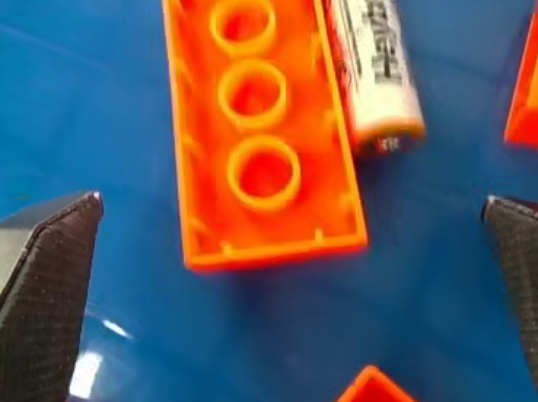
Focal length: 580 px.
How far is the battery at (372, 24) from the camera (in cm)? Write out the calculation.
True size: about 1.3 cm
Edges: (335, 32), (398, 20)
Apparent size = sqrt((398 - 335)^2 + (32 - 20)^2) = 64 px
Depth = focal length * true size / apparent size = 580 * 1.3 / 64 = 11.8 cm
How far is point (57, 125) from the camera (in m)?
0.137
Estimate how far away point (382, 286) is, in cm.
11.2
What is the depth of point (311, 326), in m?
0.112
